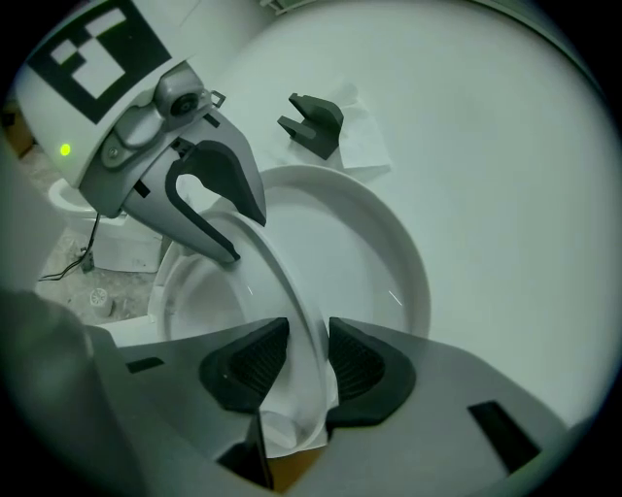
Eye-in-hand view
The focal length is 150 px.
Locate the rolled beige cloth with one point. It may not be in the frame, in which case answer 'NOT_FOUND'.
NOT_FOUND
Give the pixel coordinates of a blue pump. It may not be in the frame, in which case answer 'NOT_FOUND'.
NOT_FOUND
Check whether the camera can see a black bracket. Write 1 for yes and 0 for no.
1
